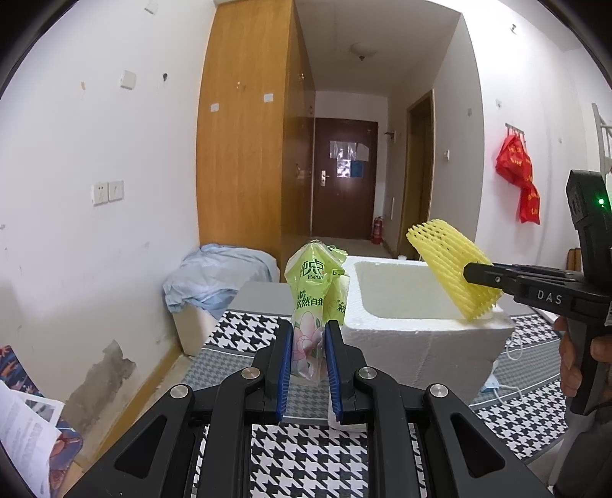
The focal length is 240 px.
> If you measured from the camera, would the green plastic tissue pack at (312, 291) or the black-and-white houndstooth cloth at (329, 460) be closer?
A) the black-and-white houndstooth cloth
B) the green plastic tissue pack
B
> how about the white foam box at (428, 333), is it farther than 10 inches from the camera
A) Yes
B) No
B
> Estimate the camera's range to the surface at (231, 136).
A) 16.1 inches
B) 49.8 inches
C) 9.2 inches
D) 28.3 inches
B
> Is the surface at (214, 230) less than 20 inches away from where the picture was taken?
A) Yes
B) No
B
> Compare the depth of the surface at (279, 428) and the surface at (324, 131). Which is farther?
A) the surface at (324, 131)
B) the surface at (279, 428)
A
